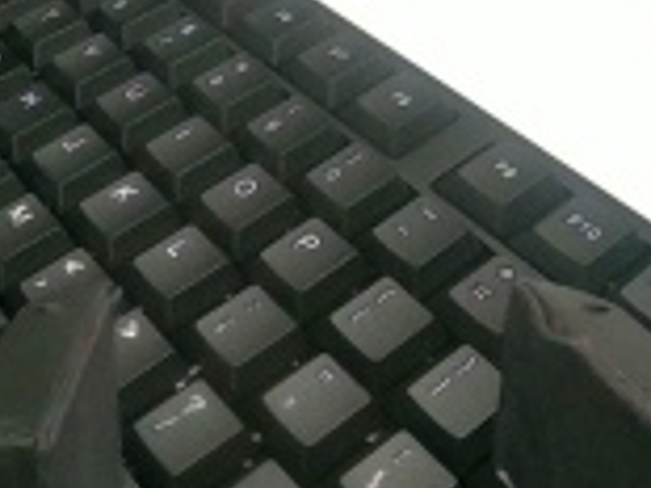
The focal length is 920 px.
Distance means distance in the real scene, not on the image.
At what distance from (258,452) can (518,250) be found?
0.062 m

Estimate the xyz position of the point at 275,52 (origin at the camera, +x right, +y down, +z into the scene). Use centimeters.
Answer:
(-1.2, -4.2, 20.6)

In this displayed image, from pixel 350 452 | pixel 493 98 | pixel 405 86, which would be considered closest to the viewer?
pixel 350 452

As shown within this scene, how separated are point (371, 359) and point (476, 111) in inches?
2.70

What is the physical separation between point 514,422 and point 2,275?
105 mm

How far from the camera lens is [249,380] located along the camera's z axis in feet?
0.496

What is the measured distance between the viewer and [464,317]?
0.158m

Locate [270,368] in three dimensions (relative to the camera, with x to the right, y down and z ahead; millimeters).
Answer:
(-9, 21, 153)

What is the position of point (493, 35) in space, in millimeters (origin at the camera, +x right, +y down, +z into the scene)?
(43, -53, 246)

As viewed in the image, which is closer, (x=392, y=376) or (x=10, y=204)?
(x=392, y=376)

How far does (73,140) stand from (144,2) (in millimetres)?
48

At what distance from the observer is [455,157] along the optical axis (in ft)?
0.613

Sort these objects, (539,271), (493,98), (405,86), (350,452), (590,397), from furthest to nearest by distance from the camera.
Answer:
(493,98), (405,86), (539,271), (350,452), (590,397)

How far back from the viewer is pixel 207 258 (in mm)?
165

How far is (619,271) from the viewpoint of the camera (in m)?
0.169

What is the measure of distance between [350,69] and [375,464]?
0.093m

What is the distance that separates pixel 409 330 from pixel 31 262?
72 millimetres

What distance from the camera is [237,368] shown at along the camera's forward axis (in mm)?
150

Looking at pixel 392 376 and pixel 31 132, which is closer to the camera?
pixel 392 376

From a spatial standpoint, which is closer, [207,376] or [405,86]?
[207,376]

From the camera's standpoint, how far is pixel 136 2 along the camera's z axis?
21.6 cm

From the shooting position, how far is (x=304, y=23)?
20.9cm

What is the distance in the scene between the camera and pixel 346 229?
0.570 ft
